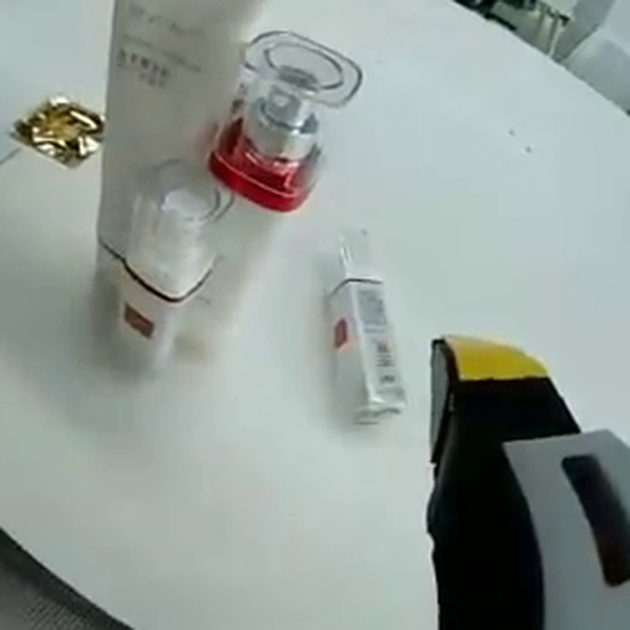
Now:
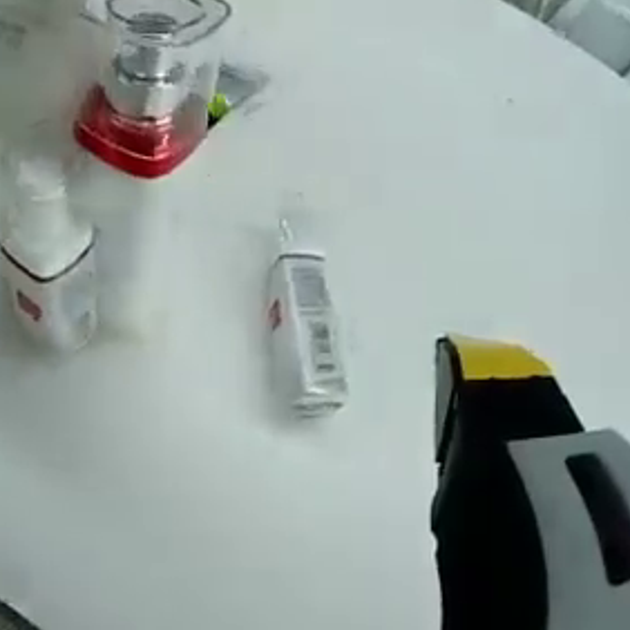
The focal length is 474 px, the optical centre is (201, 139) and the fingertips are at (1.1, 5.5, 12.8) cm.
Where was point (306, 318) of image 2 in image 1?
[370, 335]
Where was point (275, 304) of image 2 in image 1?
[341, 323]
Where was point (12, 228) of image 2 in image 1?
[141, 251]
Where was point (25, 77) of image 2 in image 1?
[163, 112]
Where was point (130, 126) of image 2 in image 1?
[266, 165]
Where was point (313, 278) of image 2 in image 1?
[374, 300]
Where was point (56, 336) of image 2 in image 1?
[159, 349]
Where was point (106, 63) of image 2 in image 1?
[251, 107]
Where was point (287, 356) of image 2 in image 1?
[352, 369]
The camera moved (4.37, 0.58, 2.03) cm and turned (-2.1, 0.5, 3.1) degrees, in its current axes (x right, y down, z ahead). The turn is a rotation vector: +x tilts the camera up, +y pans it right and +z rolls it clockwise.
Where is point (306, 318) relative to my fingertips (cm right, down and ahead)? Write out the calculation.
In image 1: (370, 335)
Lens distortion: too large to triangulate
Depth ~ 21.3 cm
Right of the camera ~ 5.1 cm
Down from the camera ~ 8.7 cm
From the fingertips = (right, down, depth) - fingertips = (5.1, 8.7, 21.3) - (1.1, 5.5, 12.8) = (4.0, 3.2, 8.5) cm
Between the fingers? no
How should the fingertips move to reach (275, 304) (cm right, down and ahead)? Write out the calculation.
In image 1: (341, 323)
Lens distortion: too large to triangulate
Depth ~ 23.1 cm
Right of the camera ~ 3.8 cm
Down from the camera ~ 8.5 cm
From the fingertips = (right, down, depth) - fingertips = (3.8, 8.5, 23.1) - (1.1, 5.5, 12.8) = (2.7, 3.0, 10.3) cm
Between the fingers? no
